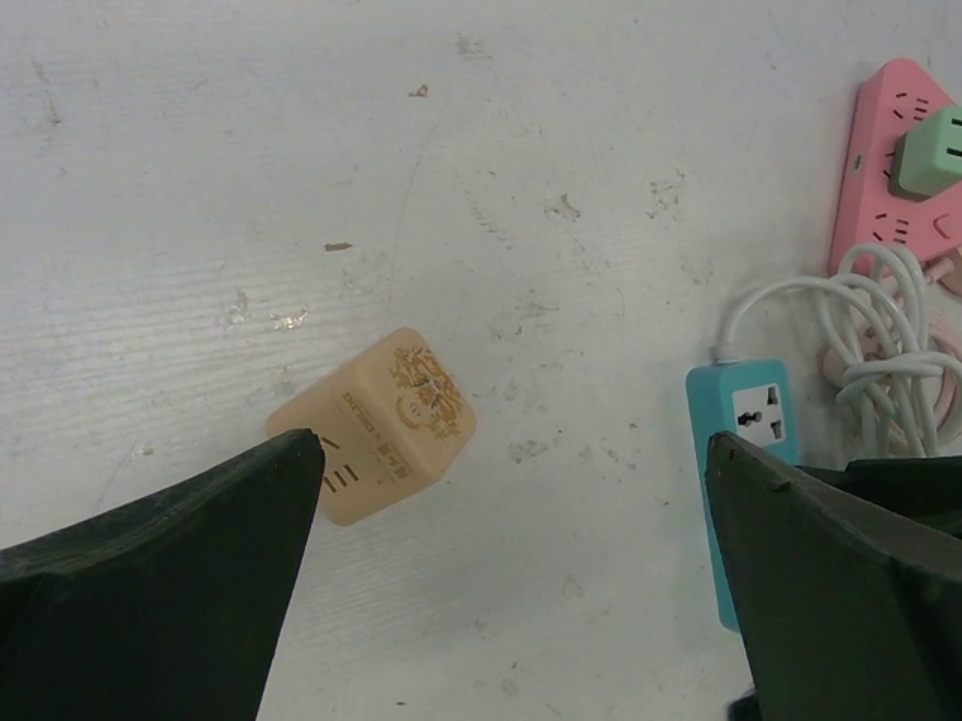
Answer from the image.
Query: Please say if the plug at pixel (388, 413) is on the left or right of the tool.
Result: left
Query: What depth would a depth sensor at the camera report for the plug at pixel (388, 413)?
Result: 24.4 centimetres
